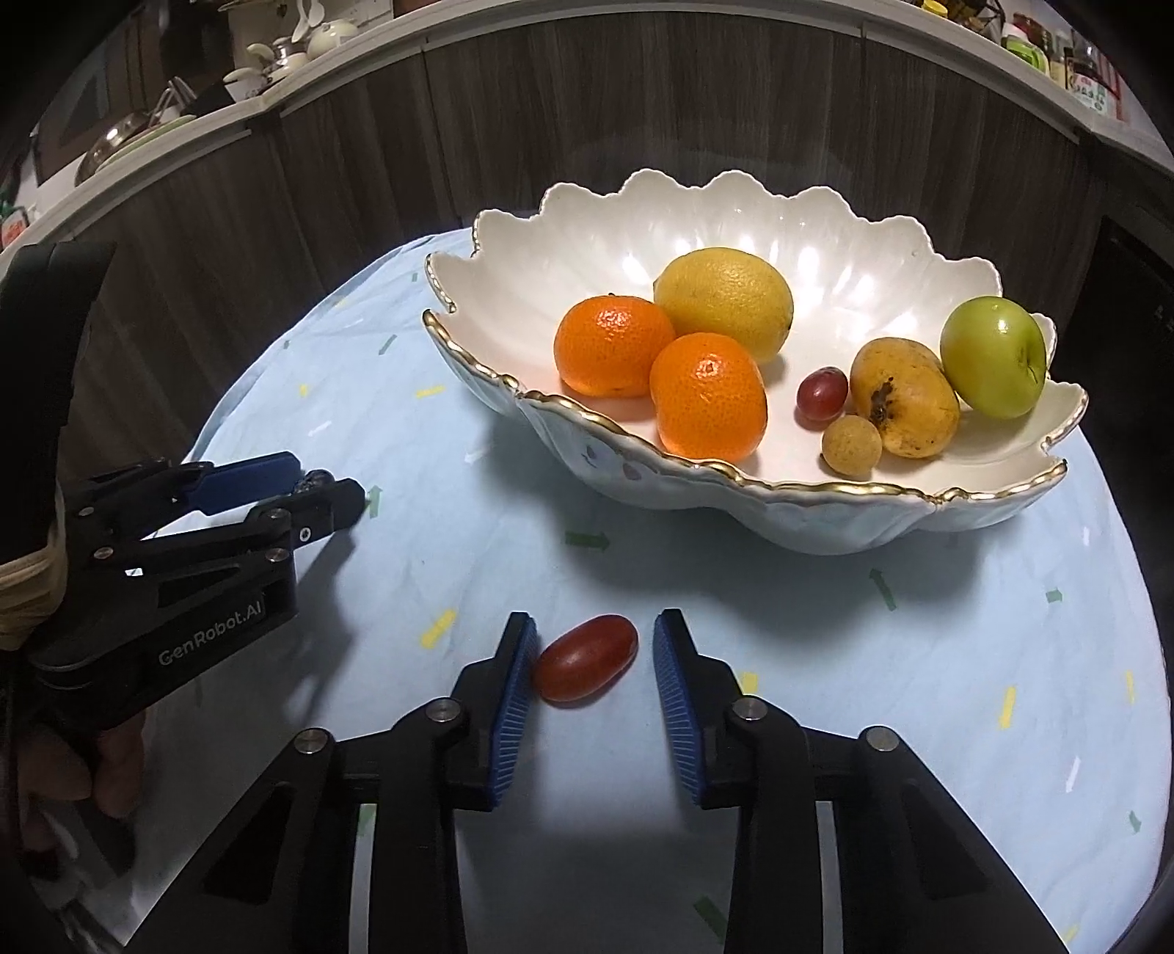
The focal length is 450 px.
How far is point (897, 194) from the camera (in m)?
0.38
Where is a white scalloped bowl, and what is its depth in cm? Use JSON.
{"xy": [742, 478], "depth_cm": 8.6}
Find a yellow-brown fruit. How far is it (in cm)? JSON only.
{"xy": [905, 397], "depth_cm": 12.6}
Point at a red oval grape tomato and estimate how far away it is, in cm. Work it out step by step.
Position in the image: (585, 659)
Edges: (567, 632), (605, 689)
Apparent span = √((605 - 567)² + (689 - 632)²) = 69 px
Actual span ≈ 1.8 cm
Depth = focal length × actual span / apparent span = 450 × 1.8 / 69 = 11.7 cm
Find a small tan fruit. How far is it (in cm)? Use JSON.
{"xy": [850, 446], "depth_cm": 13.5}
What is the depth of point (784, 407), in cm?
17.3
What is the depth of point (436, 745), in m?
0.07
